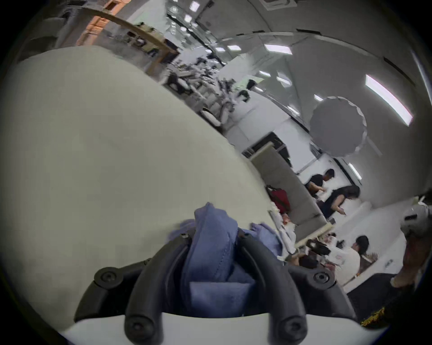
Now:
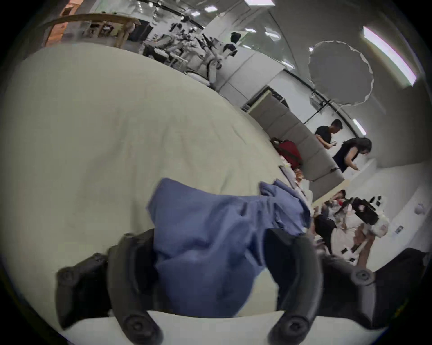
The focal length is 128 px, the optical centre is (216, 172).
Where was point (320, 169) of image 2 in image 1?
[305, 214]
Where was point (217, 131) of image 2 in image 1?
[228, 185]
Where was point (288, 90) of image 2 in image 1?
[291, 136]
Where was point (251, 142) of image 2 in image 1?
[249, 191]
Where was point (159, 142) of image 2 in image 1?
[204, 194]
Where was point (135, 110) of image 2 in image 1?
[189, 170]
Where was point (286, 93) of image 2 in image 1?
[288, 139]
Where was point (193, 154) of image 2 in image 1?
[218, 202]
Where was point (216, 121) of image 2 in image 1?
[227, 176]
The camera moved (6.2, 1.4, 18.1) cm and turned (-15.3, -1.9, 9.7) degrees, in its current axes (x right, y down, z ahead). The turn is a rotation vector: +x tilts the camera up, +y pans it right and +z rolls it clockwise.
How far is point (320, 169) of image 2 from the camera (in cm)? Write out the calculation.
In image 1: (305, 214)
Lens distortion: too large to triangulate
Depth by eye: about 80.2 cm
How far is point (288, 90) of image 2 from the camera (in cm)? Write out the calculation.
In image 1: (291, 136)
Lens distortion: too large to triangulate
Depth by eye: about 528.3 cm
